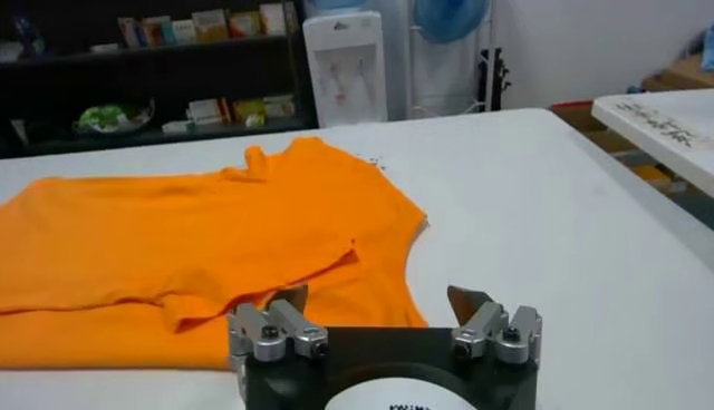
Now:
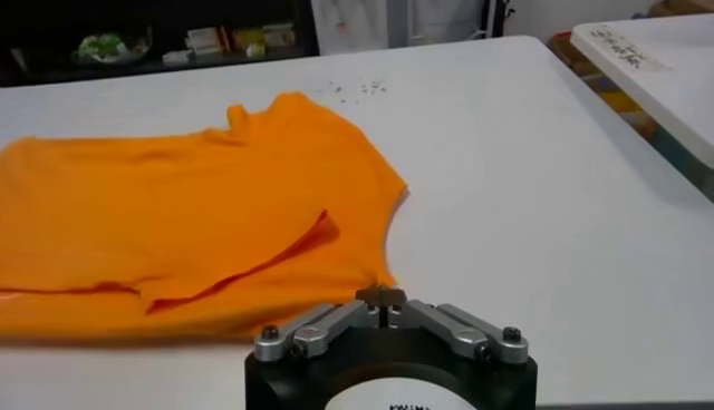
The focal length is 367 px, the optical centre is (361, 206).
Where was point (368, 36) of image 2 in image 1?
[367, 106]
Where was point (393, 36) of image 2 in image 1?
[392, 106]
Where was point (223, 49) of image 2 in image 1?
[224, 119]
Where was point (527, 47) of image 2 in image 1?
[540, 118]
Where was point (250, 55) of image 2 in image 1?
[249, 125]
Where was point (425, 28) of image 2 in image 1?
[423, 99]
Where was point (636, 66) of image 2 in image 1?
[686, 144]
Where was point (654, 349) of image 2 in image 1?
out of view
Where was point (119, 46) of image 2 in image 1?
[120, 116]
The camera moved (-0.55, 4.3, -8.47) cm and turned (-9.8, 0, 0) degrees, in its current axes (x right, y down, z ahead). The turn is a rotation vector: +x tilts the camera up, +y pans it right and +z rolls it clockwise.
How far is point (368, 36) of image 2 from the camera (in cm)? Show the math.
In image 1: (367, 106)
Lens distortion: small
Corrected for the turn = (367, 106) rotated by (9.8, 0, 0) degrees = (367, 35)
Disparity in x = 367 - 368 = -1 px, too small to triangulate
Estimated depth ≈ 154.2 cm
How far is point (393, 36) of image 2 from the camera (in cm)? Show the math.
In image 1: (392, 106)
Lens distortion: small
Corrected for the turn = (392, 106) rotated by (9.8, 0, 0) degrees = (394, 35)
Disparity in x = 394 - 393 = 1 px, too small to triangulate
Estimated depth ≈ 183.0 cm
